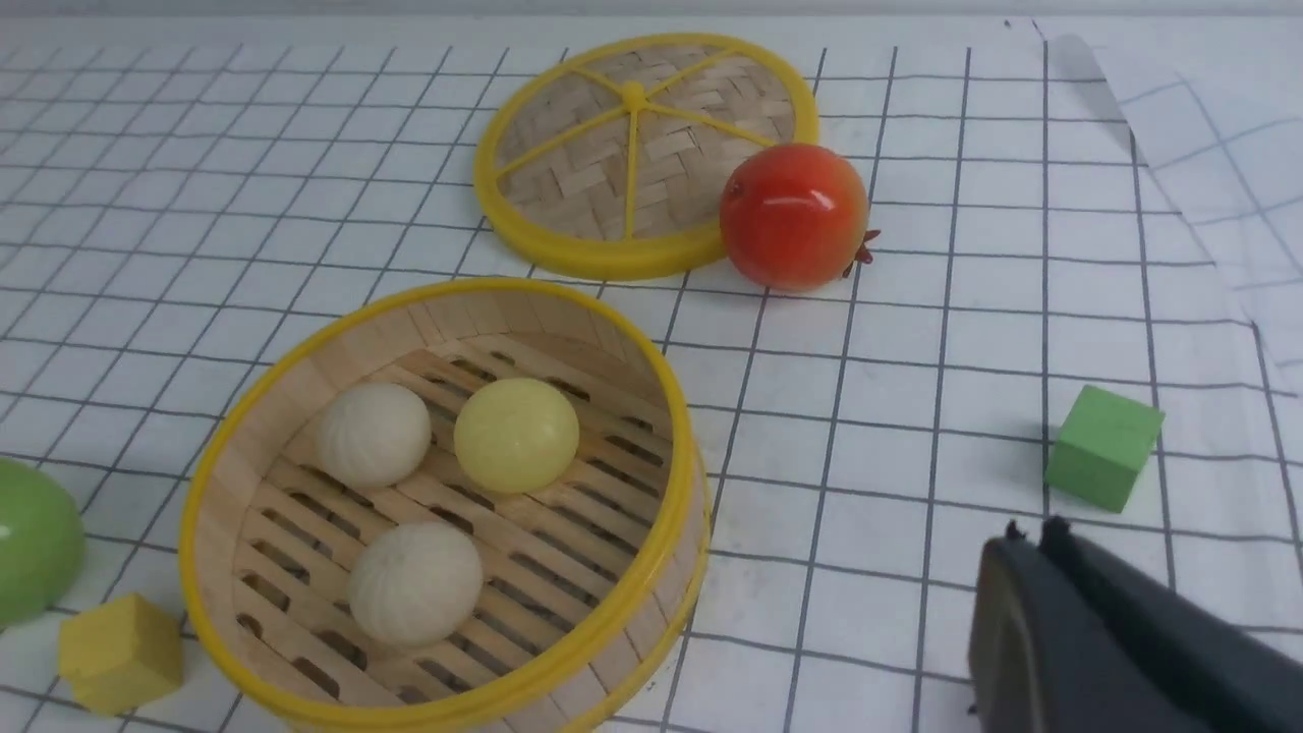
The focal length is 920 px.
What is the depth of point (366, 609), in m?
0.378
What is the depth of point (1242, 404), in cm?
41.8
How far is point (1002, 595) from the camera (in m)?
0.095
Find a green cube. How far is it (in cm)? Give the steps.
Pixel: (1102, 445)
Edges: (1081, 499), (1124, 397)
Span in pixels = √((1124 - 1081)² + (499 - 397)²) = 111 px
Physical span ≈ 4.7 cm
Distance from the camera = focal length · physical span / span in pixels = 920 · 4.7 / 111 = 39.0 cm
